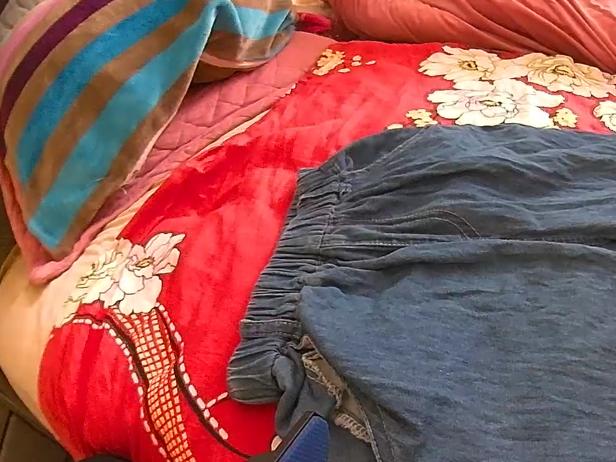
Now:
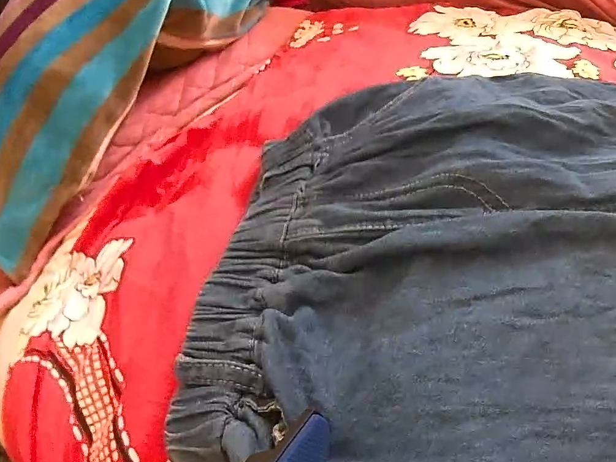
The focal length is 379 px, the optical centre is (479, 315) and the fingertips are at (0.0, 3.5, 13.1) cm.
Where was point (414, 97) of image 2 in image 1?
[419, 143]
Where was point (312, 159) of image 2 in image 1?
[338, 188]
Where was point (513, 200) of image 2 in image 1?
[483, 230]
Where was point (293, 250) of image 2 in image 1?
[326, 255]
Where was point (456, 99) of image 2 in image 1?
[452, 148]
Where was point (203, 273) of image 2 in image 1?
[255, 266]
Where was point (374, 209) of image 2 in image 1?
[384, 231]
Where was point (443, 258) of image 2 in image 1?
[432, 267]
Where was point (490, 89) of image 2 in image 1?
[480, 138]
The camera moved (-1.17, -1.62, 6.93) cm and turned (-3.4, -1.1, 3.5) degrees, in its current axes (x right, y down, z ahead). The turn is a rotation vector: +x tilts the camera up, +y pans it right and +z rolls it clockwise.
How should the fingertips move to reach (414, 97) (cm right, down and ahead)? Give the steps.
In image 1: (419, 143)
Lens distortion: too large to triangulate
Depth ~ 21.4 cm
Right of the camera ~ -4.2 cm
Down from the camera ~ -14.2 cm
Offset = (right, down, depth) - fingertips = (-4.2, -14.2, 21.4) - (0.0, 3.5, 13.1) = (-4.2, -17.7, 8.3) cm
Would closing now pinch that exact spot? no
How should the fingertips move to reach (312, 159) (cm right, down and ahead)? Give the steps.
In image 1: (338, 188)
Lens distortion: too large to triangulate
Depth ~ 18.9 cm
Right of the camera ~ -9.6 cm
Down from the camera ~ -8.9 cm
Offset = (right, down, depth) - fingertips = (-9.6, -8.9, 18.9) - (0.0, 3.5, 13.1) = (-9.6, -12.4, 5.8) cm
Would closing now pinch that exact spot? no
